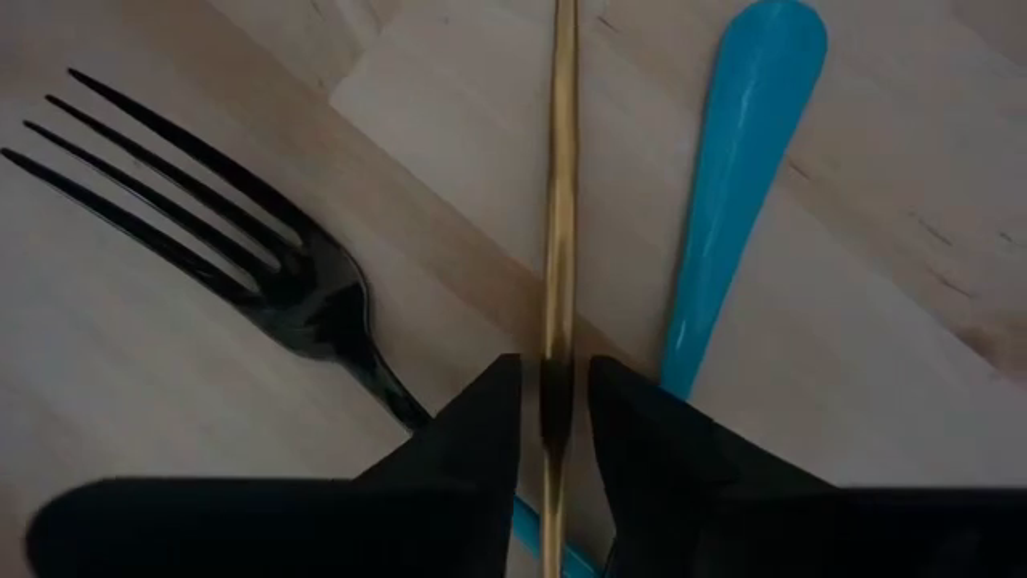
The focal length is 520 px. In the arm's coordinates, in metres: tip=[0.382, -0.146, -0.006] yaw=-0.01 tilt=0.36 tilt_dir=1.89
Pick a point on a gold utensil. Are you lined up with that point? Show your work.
Gold utensil: pixel (557, 337)
Spot straight below the gripper: (565, 384)
Error right in the picture ≈ 0.000 m
Error up in the picture ≈ 0.011 m
Picture right, in the arm's axes = (cos(yaw), sin(yaw)) = (cos(-0.01), sin(-0.01)) = (1.000, -0.010)
Picture up, in the arm's axes = (-sin(yaw), cos(yaw)) = (0.010, 1.000)
Move = error right · picture right + error up · picture up = 0.000 · (1.000, -0.010) + 0.011 · (0.010, 1.000) = (0.000, 0.011) m
Target = tip + move = (0.382, -0.146) + (0.000, 0.011) = (0.382, -0.135) m
Length of the move = √(0.000² + 0.011²) = 0.011 m
Lined up (within 0.02 m)? 0.011 < 0.02, so yes
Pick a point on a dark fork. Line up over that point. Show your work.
Dark fork: pixel (308, 304)
Spot straight below the gripper: (565, 384)
Error right in the picture ≈ -0.050 m
Error up in the picture ≈ 0.017 m
Picture right, in the arm's axes = (cos(yaw), sin(yaw)) = (cos(-0.01), sin(-0.01)) = (1.000, -0.010)
Picture up, in the arm's axes = (-sin(yaw), cos(yaw)) = (0.010, 1.000)
Move = error right · picture right + error up · picture up = -0.050 · (1.000, -0.010) + 0.017 · (0.010, 1.000) = (-0.050, 0.018) m
Target = tip + move = (0.382, -0.146) + (-0.050, 0.018) = (0.332, -0.128) m
Length of the move = √((-0.050)² + 0.018²) = 0.053 m
Lined up before the move (within 0.02 m)? 0.053 ≥ 0.02, so no
